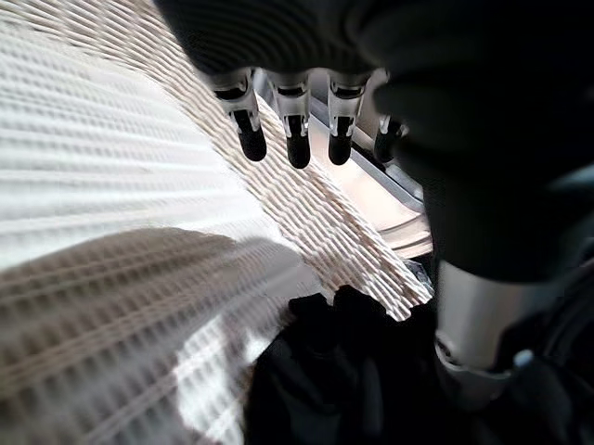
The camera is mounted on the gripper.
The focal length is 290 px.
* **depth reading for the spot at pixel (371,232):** 27.9cm
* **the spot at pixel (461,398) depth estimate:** 8.6cm
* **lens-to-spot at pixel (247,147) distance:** 15.0cm
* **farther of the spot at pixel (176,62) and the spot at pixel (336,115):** the spot at pixel (176,62)
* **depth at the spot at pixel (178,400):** 10.2cm
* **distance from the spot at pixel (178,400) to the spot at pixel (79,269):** 6.1cm
